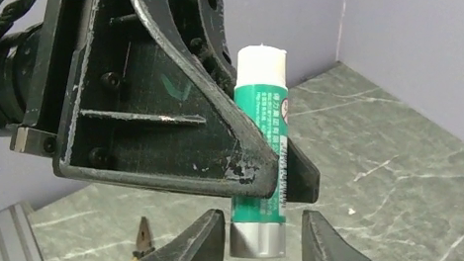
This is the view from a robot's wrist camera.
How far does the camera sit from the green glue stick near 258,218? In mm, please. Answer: 143 millimeters
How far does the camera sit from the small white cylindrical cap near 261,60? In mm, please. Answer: 153 millimeters
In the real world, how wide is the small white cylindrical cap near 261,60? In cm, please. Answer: 1.7 centimeters
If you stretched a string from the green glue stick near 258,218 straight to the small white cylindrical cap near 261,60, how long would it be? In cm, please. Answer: 5.6 centimeters
